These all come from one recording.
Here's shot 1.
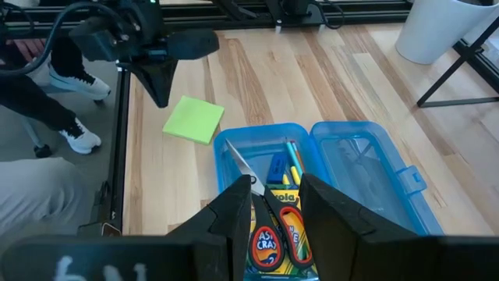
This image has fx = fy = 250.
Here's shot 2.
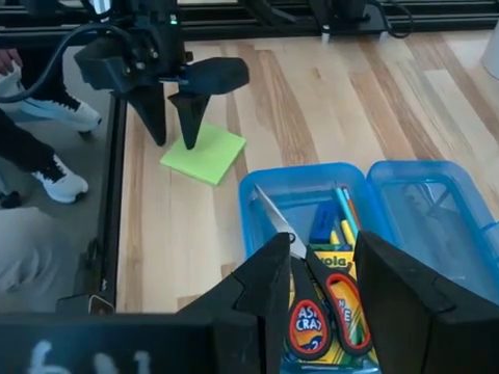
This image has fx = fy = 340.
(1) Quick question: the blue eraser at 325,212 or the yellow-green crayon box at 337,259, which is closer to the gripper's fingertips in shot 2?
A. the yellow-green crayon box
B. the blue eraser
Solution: A.
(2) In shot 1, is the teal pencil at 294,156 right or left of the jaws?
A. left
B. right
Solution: B.
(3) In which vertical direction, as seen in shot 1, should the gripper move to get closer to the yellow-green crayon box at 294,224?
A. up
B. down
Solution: B.
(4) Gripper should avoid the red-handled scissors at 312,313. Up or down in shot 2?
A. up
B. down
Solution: A.
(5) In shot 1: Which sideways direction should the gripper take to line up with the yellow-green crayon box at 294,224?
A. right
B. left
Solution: A.
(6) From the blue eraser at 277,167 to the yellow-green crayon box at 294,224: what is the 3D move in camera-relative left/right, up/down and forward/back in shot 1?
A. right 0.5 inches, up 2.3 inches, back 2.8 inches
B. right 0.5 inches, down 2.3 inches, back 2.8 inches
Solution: B.
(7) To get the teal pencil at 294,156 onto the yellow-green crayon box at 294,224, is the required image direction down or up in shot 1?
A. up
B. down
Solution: B.
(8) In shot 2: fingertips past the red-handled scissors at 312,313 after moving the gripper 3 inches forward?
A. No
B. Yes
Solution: A.
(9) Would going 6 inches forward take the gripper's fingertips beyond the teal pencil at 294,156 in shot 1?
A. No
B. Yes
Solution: A.
